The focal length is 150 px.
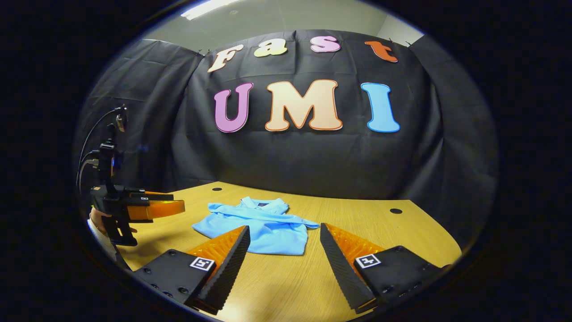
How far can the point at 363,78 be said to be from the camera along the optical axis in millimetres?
539

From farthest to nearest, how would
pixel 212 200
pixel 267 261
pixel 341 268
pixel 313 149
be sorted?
pixel 313 149, pixel 212 200, pixel 267 261, pixel 341 268

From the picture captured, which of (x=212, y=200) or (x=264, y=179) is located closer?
(x=212, y=200)

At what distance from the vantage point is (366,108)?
1.804ft

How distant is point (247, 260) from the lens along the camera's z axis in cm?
23.1

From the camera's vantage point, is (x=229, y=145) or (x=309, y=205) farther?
(x=229, y=145)

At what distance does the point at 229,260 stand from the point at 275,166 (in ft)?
2.120

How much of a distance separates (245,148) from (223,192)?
0.288m

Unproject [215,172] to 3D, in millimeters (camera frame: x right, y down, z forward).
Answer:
(-452, 55, 838)

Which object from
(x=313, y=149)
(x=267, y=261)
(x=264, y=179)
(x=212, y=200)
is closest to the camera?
(x=267, y=261)

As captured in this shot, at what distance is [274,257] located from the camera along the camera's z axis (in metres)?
0.250

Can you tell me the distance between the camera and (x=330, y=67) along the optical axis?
58.4cm

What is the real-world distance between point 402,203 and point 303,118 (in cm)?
67.6

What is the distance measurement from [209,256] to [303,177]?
0.627 metres

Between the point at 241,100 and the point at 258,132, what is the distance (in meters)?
0.244

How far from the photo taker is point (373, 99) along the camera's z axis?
53.3 cm

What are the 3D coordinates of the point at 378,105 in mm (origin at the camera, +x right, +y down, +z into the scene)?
(448, -326, 527)

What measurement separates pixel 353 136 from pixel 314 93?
302 millimetres

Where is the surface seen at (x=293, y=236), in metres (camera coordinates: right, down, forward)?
(0.020, 0.210, 0.328)

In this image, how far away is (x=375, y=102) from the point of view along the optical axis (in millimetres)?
531

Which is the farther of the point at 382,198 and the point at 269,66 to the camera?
the point at 269,66

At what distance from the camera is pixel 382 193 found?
0.578 m

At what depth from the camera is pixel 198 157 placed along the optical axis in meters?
0.840
